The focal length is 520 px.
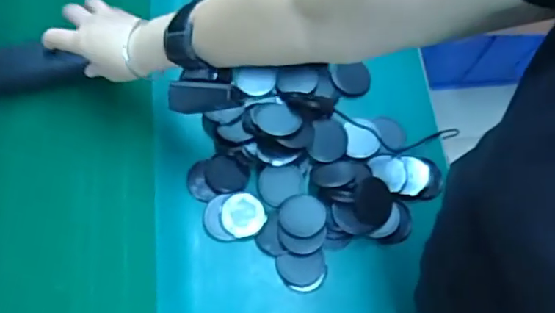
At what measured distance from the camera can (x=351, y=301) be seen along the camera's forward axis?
551 mm

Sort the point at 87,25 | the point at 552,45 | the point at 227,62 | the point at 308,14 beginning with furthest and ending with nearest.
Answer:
the point at 87,25 > the point at 227,62 > the point at 308,14 > the point at 552,45

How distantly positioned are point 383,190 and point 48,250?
415 mm

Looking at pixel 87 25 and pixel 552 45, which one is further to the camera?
pixel 87 25

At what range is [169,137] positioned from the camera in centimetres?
65.5

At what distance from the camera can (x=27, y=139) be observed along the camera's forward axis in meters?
0.638

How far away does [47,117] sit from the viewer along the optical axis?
636 millimetres

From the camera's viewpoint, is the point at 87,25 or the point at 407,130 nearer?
the point at 87,25

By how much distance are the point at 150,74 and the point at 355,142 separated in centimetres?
24.6

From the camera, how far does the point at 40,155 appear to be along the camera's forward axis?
2.106 ft

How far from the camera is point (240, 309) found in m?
0.540

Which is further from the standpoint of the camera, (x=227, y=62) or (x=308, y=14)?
(x=227, y=62)

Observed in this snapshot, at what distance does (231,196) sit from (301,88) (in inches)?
6.18

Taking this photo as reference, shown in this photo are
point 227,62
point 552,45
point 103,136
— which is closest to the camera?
point 552,45

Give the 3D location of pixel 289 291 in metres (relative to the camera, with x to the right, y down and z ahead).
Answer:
(0.013, 0.144, 0.552)

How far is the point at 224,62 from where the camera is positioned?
1.516ft

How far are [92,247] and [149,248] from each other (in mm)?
70

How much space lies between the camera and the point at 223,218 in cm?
56.5

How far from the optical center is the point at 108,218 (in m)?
0.652

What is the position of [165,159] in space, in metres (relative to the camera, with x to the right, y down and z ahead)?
(-0.141, 0.003, 0.654)

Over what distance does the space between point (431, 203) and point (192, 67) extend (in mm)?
312

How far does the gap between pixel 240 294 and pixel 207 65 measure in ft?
0.795

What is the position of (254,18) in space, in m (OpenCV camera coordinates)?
(-0.018, -0.107, 0.401)
